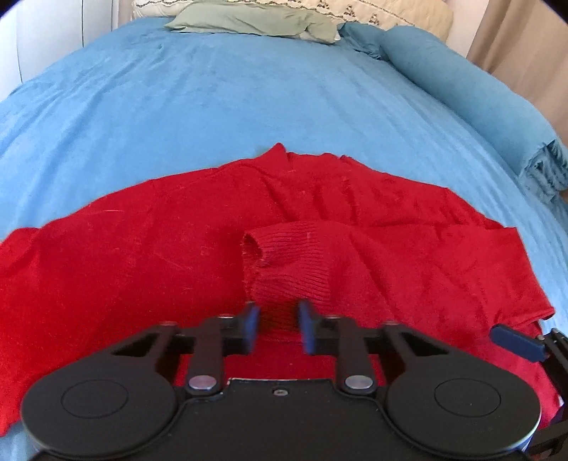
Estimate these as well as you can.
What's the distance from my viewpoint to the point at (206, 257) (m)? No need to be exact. About 0.16 m
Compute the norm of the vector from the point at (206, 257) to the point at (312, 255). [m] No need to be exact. About 0.07 m
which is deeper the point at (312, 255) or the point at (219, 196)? The point at (219, 196)
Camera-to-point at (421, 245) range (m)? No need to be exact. About 0.20 m
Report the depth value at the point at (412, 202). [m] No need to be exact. About 0.25 m
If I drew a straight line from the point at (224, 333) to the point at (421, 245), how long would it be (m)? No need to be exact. About 0.18 m
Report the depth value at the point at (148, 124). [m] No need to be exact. About 0.25 m
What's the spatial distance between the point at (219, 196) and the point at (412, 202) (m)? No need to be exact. About 0.19 m
